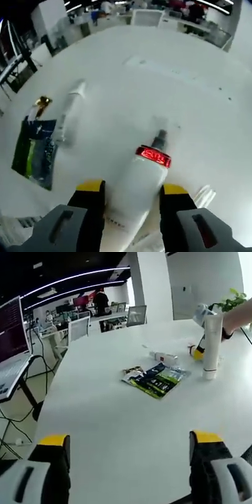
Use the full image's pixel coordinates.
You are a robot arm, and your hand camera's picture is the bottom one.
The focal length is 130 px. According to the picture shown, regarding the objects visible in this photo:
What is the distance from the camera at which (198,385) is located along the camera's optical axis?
0.326 meters

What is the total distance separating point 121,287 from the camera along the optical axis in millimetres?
4655

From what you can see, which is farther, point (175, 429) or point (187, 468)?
point (175, 429)

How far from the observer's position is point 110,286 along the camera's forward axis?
4528 mm

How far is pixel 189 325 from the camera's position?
35.77 inches

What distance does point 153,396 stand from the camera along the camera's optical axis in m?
0.326

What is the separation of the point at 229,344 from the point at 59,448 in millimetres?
785

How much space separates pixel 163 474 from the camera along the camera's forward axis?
164mm

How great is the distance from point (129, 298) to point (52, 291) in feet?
10.414

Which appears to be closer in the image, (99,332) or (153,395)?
(153,395)

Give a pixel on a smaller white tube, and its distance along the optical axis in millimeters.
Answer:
(163, 356), 455 millimeters

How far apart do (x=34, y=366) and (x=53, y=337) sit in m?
0.723

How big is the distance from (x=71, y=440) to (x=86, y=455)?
0.056 meters

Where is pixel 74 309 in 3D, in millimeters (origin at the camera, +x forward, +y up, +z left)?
(4166, 2530, 1936)

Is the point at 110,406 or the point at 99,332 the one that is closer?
the point at 110,406

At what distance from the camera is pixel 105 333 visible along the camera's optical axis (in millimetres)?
1040

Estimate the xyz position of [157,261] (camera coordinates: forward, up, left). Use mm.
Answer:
(2087, 2699, -693)

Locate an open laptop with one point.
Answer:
(1, 344)

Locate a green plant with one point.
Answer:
[233, 299]

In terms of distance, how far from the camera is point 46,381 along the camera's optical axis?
2.053 metres

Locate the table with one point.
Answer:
[116, 430]
